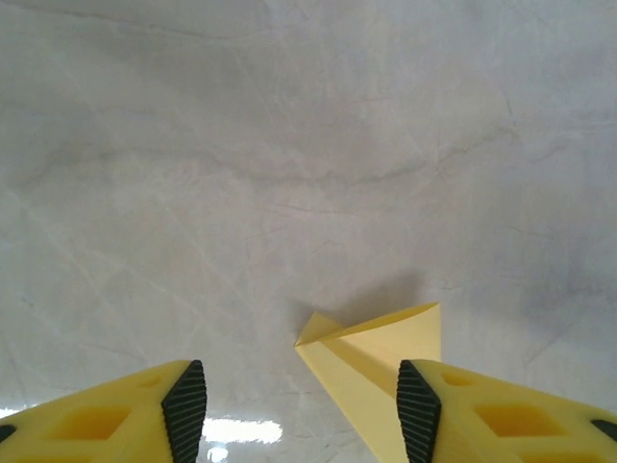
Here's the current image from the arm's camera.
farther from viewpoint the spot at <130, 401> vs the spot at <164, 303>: spot at <164, 303>
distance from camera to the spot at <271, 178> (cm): 18
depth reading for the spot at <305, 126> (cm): 18
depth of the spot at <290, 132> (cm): 18
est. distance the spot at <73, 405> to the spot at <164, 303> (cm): 9
